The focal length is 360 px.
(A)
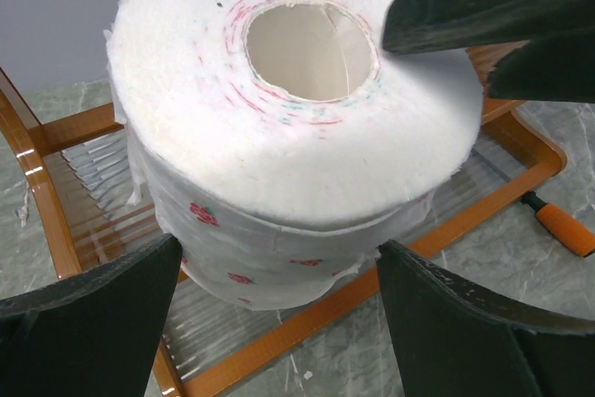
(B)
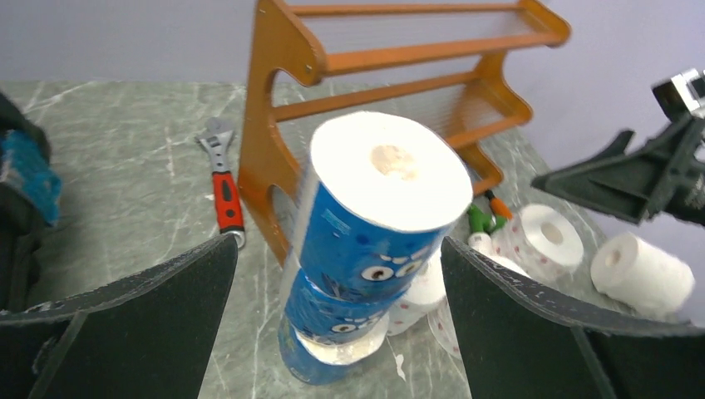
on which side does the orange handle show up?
left
